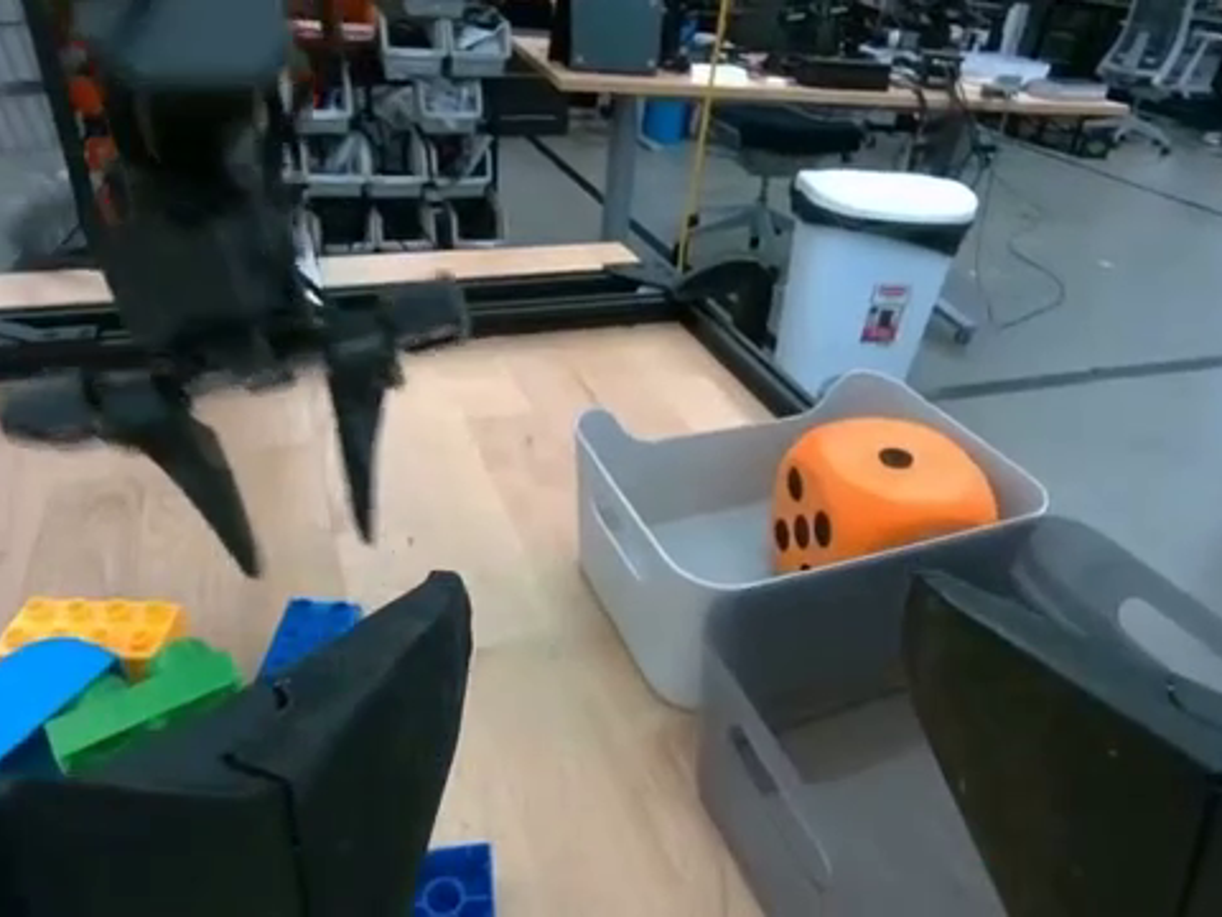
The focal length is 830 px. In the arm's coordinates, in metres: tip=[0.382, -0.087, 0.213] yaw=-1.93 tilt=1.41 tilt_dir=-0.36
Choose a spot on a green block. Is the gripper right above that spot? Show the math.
Green block: at (120, 711)
Going straight down, the gripper lands: below the picture
Offset right in the picture ≈ -0.176 m
Offset up in the picture ≈ 0.126 m
Picture right, in the arm's axes = (cos(yaw), sin(yaw)) = (cos(-1.93), sin(-1.93)) = (-0.352, -0.936)
Picture up, in the arm's axes = (-sin(yaw), cos(yaw)) = (0.936, -0.352)
Move = offset right × picture right + offset up × picture up = -0.176 × (-0.352, -0.936) + 0.126 × (0.936, -0.352) = (0.180, 0.120) m
Target = tip + move = (0.382, -0.087) + (0.180, 0.120) = (0.562, 0.033) m
Distance to move = √(0.180² + 0.120²) = 0.216 m
Lined up (within 0.02 m)? 0.216 ≥ 0.02, so no
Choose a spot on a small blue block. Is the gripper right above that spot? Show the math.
Small blue block: at (454, 877)
Going straight down, the gripper lands: below the picture
Offset right in the picture ≈ -0.048 m
Offset up in the picture ≈ 0.079 m
Picture right, in the arm's axes = (cos(yaw), sin(yaw)) = (cos(-1.93), sin(-1.93)) = (-0.352, -0.936)
Picture up, in the arm's axes = (-sin(yaw), cos(yaw)) = (0.936, -0.352)
Move = offset right × picture right + offset up × picture up = -0.048 × (-0.352, -0.936) + 0.079 × (0.936, -0.352) = (0.091, 0.017) m
Target = tip + move = (0.382, -0.087) + (0.091, 0.017) = (0.473, -0.070) m
Distance to move = √(0.091² + 0.017²) = 0.093 m
Lined up (within 0.02 m)? 0.093 ≥ 0.02, so no
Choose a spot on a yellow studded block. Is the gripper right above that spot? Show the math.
Yellow studded block: at (131, 625)
Going straight down, the gripper lands: below the picture
Offset right in the picture ≈ -0.198 m
Offset up in the picture ≈ 0.178 m
Picture right, in the arm's axes = (cos(yaw), sin(yaw)) = (cos(-1.93), sin(-1.93)) = (-0.352, -0.936)
Picture up, in the arm's axes = (-sin(yaw), cos(yaw)) = (0.936, -0.352)
Move = offset right × picture right + offset up × picture up = -0.198 × (-0.352, -0.936) + 0.178 × (0.936, -0.352) = (0.236, 0.123) m
Target = tip + move = (0.382, -0.087) + (0.236, 0.123) = (0.618, 0.036) m
Distance to move = √(0.236² + 0.123²) = 0.266 m
Lined up (within 0.02 m)? 0.266 ≥ 0.02, so no
